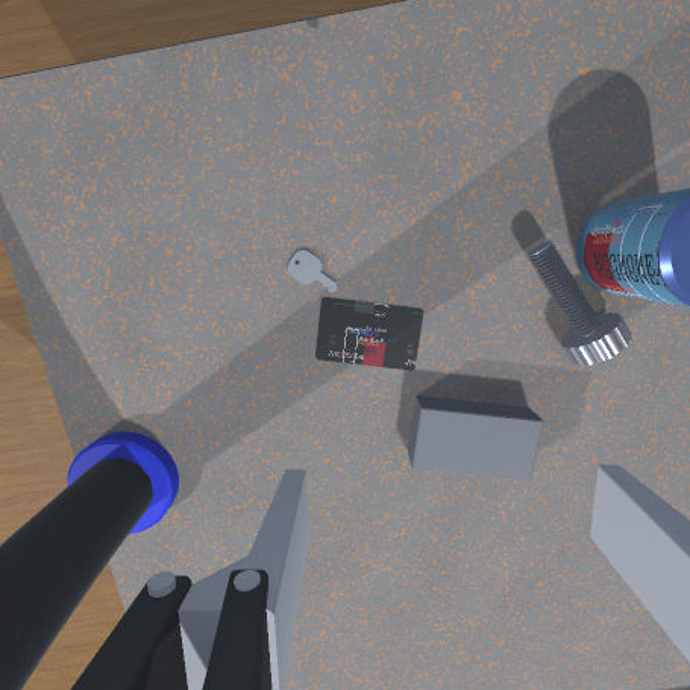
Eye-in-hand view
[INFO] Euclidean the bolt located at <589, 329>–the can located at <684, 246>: 10 cm
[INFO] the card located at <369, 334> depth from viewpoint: 38 cm
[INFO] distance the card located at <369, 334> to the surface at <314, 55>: 22 cm
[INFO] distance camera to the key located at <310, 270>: 37 cm
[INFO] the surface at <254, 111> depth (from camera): 35 cm
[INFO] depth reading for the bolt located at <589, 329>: 35 cm
